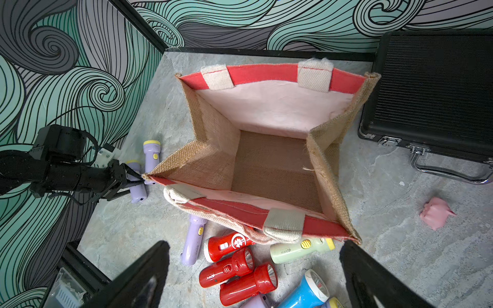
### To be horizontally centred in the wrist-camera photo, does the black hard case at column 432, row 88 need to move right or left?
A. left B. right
A

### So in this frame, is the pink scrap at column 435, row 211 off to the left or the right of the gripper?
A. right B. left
A

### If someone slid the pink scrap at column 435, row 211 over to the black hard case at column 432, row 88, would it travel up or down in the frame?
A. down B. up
B

